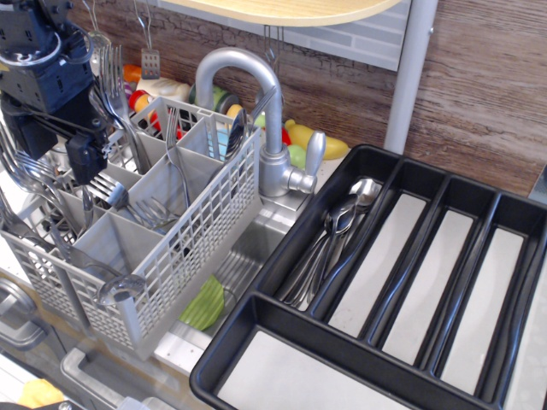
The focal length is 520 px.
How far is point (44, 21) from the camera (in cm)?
31.8
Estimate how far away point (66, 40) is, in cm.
33.7
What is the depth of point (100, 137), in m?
0.358
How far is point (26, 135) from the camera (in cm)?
39.6
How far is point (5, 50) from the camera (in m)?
0.320
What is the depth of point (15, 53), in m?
0.320
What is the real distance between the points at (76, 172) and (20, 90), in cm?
6.8
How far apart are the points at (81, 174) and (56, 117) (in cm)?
4.8
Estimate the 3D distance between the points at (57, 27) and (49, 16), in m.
0.012
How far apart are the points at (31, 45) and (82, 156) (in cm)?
8.1
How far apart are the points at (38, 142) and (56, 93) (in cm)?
7.6
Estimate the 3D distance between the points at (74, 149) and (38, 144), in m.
0.072
